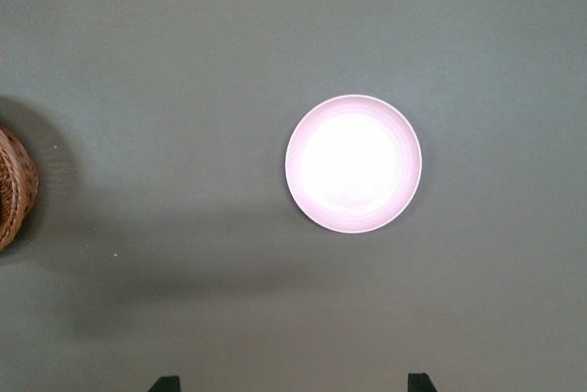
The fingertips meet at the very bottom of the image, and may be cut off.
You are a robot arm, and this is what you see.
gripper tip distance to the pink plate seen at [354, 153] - 44 cm
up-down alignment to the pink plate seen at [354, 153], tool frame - up by 14 cm
